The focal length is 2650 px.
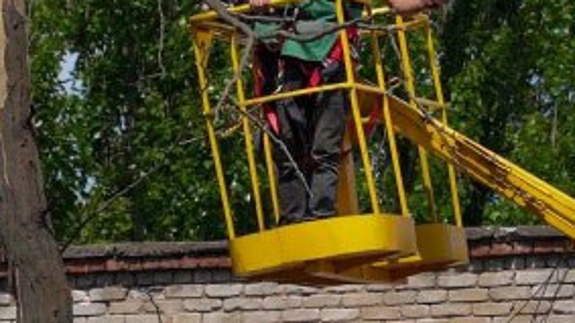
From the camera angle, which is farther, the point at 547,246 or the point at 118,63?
the point at 118,63

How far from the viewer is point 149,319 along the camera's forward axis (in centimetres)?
1842

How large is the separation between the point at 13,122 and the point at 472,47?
20.4 meters

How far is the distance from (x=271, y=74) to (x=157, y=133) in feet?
59.0

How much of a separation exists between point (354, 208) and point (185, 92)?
17554mm

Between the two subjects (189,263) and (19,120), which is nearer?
(19,120)

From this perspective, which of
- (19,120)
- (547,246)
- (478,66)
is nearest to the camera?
(19,120)

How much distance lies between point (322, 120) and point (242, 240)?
2.18 feet

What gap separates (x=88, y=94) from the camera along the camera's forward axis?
31116mm

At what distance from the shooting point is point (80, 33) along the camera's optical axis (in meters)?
30.8

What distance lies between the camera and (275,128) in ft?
40.9

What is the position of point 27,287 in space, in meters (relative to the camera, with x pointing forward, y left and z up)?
(10.25, 1.01, -0.49)

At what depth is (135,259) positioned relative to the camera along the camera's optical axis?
1836 centimetres

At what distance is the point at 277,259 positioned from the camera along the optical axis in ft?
39.9

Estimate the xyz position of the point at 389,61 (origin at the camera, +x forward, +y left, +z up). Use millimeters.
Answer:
(30416, -1164, 1142)

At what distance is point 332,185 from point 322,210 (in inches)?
5.0

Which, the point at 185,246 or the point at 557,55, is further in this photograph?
the point at 557,55

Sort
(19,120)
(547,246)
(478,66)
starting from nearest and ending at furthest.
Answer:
(19,120), (547,246), (478,66)

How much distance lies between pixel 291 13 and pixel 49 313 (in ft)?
8.34

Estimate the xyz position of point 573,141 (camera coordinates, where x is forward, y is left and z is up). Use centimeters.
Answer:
(3057, -329, 23)

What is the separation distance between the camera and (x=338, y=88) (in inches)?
472

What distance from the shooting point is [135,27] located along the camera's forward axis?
30.4 m

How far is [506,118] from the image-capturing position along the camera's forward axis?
31.6 m
